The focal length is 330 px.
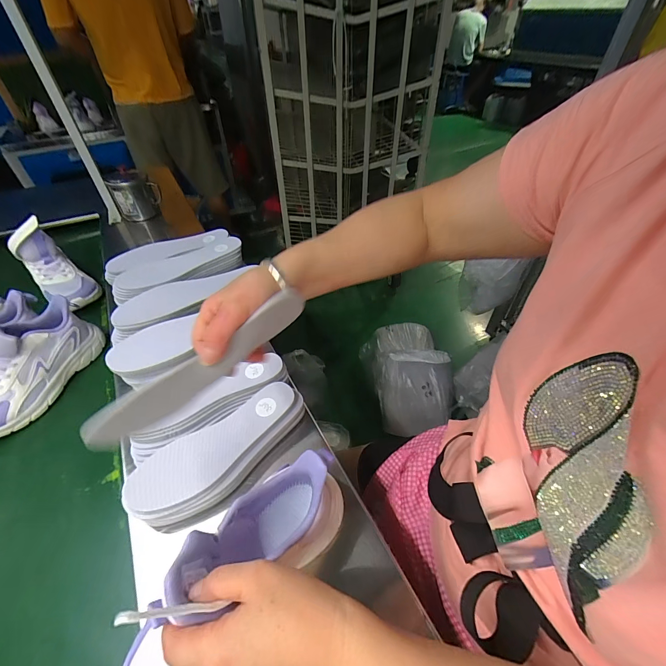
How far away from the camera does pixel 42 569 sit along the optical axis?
36.1cm

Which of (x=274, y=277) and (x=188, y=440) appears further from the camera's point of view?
(x=188, y=440)

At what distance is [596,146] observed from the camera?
0.638ft

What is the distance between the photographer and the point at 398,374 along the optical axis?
1191 mm

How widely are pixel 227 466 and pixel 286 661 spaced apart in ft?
0.688

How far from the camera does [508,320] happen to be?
53.94 inches

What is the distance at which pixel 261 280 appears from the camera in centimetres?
28.8

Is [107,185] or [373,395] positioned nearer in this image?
[107,185]

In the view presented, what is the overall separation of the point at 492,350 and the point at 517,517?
3.313 ft

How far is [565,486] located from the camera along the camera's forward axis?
7.73 inches

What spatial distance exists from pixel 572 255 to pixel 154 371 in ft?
1.539

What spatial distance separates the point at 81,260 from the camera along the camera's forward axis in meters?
0.979

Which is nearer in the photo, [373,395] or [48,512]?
[48,512]

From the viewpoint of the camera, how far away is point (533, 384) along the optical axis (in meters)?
0.224

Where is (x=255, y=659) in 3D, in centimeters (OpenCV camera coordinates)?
(-4.3, 18.2, 18.3)

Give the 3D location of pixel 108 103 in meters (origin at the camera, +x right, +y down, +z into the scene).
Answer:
(-1.201, -1.229, 1.754)

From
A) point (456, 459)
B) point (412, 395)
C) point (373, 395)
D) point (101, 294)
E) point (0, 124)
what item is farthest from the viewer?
point (0, 124)

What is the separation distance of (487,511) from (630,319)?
171 mm

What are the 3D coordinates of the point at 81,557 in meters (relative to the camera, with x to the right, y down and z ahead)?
(-0.282, 0.251, 0.367)

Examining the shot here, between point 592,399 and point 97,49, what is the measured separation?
6.743ft

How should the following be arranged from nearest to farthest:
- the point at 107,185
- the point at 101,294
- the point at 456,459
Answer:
1. the point at 456,459
2. the point at 101,294
3. the point at 107,185

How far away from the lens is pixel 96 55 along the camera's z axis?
55.61 inches

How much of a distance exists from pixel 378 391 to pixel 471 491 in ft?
3.126
